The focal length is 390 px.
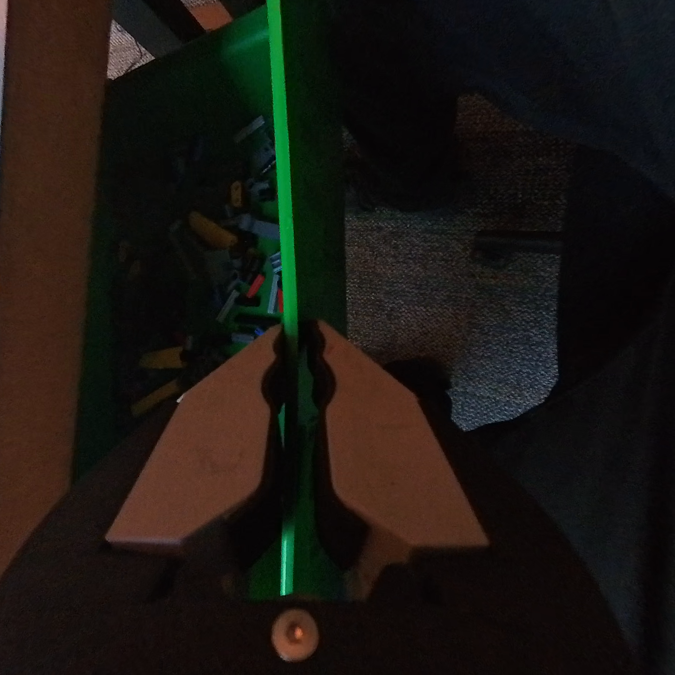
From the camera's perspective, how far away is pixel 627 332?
25.0 cm

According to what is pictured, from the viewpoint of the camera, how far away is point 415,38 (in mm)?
240

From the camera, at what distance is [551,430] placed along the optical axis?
206mm

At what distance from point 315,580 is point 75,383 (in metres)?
0.115

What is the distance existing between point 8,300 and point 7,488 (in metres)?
0.061

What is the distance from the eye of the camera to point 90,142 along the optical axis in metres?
0.130

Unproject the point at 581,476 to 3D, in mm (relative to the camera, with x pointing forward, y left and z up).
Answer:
(187, -110, -65)

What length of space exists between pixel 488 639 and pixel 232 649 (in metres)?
0.032

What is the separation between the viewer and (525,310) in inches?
27.11

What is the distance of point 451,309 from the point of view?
0.722 m

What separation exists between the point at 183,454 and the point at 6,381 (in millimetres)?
81

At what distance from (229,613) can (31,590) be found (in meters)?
0.031

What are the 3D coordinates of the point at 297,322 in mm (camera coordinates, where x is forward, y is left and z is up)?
(122, 13, 4)

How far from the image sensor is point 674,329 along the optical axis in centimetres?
17.5

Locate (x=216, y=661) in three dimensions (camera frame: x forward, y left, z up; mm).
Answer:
(43, 15, -40)

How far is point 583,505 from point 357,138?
45.9cm

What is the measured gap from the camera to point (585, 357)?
0.258 metres

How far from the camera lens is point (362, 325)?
76.9 cm
